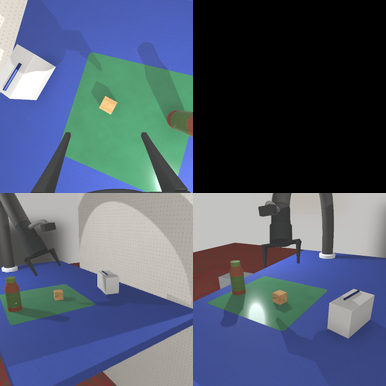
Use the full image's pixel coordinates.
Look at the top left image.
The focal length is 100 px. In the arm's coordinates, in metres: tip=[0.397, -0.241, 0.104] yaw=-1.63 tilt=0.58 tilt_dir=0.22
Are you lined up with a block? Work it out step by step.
Block: at (108, 105)
Where the gripper would land: (111, 121)
Offset right in the image: about -0.004 m
Offset up in the image: about 0.042 m
Image right, in the arm's axes = (cos(yaw), sin(yaw)) = (cos(-1.63), sin(-1.63)) = (-0.059, -0.998)
Image up, in the arm's axes = (-sin(yaw), cos(yaw)) = (0.998, -0.059)
Move = offset right * image right + offset up * image up = -0.004 * (-0.059, -0.998) + 0.042 * (0.998, -0.059) = (0.042, 0.002) m
Goal = tip + move = (0.397, -0.241) + (0.042, 0.002) = (0.439, -0.239) m
Distance to move = sqrt(0.042^2 + 0.002^2) = 0.042 m
Lined up (within 0.02 m)? 0.042 >= 0.02, so no
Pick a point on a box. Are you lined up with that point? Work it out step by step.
Box: at (25, 76)
Where the gripper would land: (111, 121)
Offset right in the image: about -0.185 m
Offset up in the image: about 0.102 m
Image right, in the arm's axes = (cos(yaw), sin(yaw)) = (cos(-1.63), sin(-1.63)) = (-0.059, -0.998)
Image up, in the arm's axes = (-sin(yaw), cos(yaw)) = (0.998, -0.059)
Move = offset right * image right + offset up * image up = -0.185 * (-0.059, -0.998) + 0.102 * (0.998, -0.059) = (0.113, 0.179) m
Goal = tip + move = (0.397, -0.241) + (0.113, 0.179) = (0.510, -0.062) m
Distance to move = sqrt(0.113^2 + 0.179^2) = 0.212 m
Lined up (within 0.02 m)? 0.212 >= 0.02, so no
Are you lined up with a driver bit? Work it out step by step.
Driver bit: at (12, 76)
Where the gripper would land: (111, 121)
Offset right in the image: about -0.207 m
Offset up in the image: about 0.099 m
Image right, in the arm's axes = (cos(yaw), sin(yaw)) = (cos(-1.63), sin(-1.63)) = (-0.059, -0.998)
Image up, in the arm's axes = (-sin(yaw), cos(yaw)) = (0.998, -0.059)
Move = offset right * image right + offset up * image up = -0.207 * (-0.059, -0.998) + 0.099 * (0.998, -0.059) = (0.111, 0.201) m
Goal = tip + move = (0.397, -0.241) + (0.111, 0.201) = (0.508, -0.040) m
Distance to move = sqrt(0.111^2 + 0.201^2) = 0.230 m
Lined up (within 0.02 m)? 0.230 >= 0.02, so no
